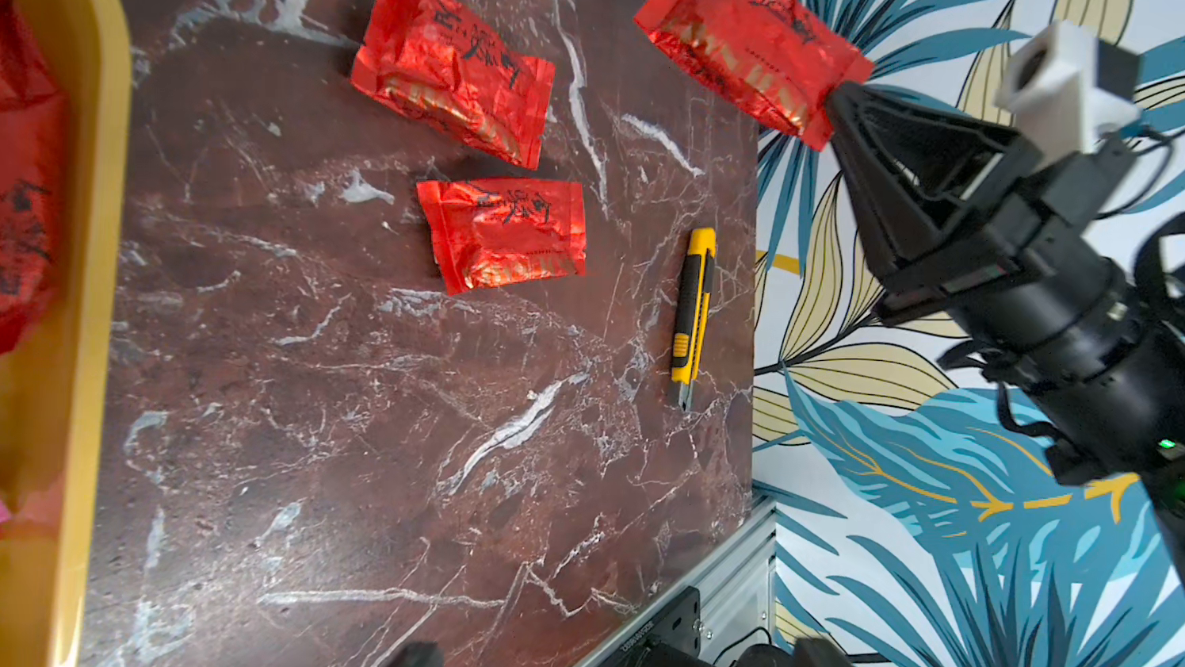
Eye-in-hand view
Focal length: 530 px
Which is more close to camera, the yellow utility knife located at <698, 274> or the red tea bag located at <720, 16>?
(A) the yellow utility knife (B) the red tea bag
B

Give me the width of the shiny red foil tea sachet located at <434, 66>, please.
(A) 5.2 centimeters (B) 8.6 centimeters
A

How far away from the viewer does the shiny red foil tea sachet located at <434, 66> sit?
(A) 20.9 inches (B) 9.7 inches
B

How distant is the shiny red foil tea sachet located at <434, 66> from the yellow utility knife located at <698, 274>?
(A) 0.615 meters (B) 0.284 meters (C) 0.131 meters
B

